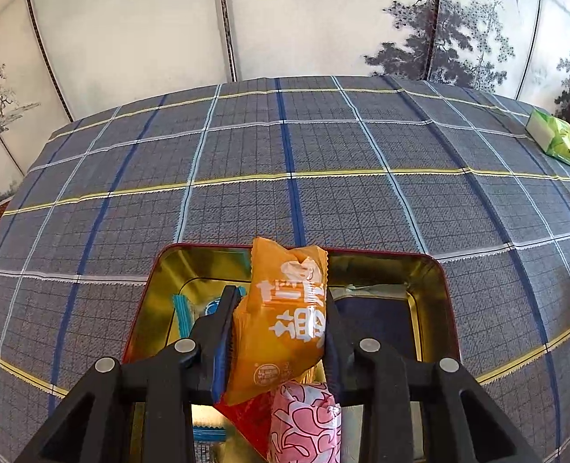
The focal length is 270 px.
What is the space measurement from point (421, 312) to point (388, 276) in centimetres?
3.6

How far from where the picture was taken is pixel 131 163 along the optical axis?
0.301 metres

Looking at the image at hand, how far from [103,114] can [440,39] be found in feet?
2.656

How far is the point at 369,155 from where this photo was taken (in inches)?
11.39

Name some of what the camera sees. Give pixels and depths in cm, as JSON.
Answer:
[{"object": "pink sweet", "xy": [306, 428], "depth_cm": 10.2}, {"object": "orange packet", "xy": [284, 318], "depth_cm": 8.6}, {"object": "tin", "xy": [432, 274], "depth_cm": 14.8}]

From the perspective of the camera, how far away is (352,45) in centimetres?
51.4

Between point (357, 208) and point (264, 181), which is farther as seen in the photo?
point (264, 181)

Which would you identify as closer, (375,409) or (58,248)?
(375,409)

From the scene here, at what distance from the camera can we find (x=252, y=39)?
0.496 metres

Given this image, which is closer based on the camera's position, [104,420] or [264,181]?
[104,420]

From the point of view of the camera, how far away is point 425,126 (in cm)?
33.4

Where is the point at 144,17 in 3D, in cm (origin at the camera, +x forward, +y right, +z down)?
(40.1, -30.8, -47.6)

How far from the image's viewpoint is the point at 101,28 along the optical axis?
1.273 ft

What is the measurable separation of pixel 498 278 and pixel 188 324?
0.255 m

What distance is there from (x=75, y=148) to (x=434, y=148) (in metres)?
0.557

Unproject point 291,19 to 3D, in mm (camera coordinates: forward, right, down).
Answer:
(462, 19, -464)

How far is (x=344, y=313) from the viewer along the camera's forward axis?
154 mm

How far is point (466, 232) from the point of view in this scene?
8.64 inches
